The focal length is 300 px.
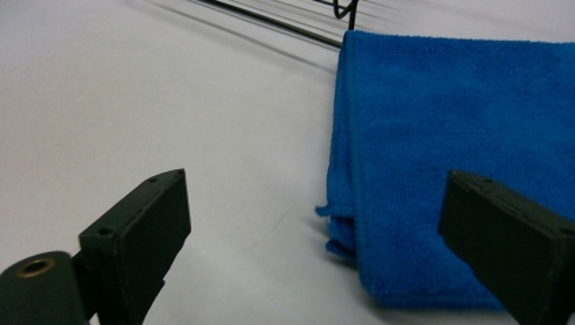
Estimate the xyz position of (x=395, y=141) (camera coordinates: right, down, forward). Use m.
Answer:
(0.058, -0.011, 0.159)

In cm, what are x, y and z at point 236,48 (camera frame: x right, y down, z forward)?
(-4.0, -9.1, 23.3)

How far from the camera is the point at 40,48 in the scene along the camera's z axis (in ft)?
0.83

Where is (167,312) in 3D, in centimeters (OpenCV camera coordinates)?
(-5.4, 6.8, 13.3)

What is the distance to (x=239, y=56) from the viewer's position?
0.746 feet

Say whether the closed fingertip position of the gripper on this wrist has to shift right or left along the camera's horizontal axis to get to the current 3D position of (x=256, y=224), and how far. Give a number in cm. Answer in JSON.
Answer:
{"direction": "left", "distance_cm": 2.4}

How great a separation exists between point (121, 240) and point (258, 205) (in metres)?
0.10

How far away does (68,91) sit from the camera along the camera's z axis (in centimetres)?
22.1

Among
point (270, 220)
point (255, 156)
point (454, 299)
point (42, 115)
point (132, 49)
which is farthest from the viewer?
point (132, 49)

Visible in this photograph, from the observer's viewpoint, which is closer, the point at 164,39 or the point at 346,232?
the point at 346,232

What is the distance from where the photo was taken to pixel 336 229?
13.3 cm

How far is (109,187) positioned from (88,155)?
0.03 m

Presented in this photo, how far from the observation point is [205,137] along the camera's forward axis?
7.34 inches

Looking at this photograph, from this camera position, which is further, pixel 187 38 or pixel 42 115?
pixel 187 38

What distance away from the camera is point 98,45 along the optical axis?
9.84 inches

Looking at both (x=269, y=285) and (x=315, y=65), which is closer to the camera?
(x=269, y=285)

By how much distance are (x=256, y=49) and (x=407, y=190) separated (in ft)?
0.52

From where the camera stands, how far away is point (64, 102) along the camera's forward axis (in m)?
0.21

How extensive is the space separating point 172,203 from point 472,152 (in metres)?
0.15

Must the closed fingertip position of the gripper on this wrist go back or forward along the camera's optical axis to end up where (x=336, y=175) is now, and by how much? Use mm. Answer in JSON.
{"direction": "forward", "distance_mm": 39}

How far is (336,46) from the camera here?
8.81 inches

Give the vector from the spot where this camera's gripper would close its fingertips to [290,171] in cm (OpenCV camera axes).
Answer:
(-0.7, -0.1, 5.6)

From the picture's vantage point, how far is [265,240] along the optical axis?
5.81 inches

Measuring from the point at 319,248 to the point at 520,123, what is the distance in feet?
0.44

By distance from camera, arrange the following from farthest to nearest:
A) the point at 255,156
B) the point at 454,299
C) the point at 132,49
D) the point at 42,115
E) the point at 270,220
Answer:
the point at 132,49, the point at 42,115, the point at 255,156, the point at 270,220, the point at 454,299

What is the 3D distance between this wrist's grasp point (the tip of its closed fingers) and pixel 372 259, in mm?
46

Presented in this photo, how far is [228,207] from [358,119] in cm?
8.7
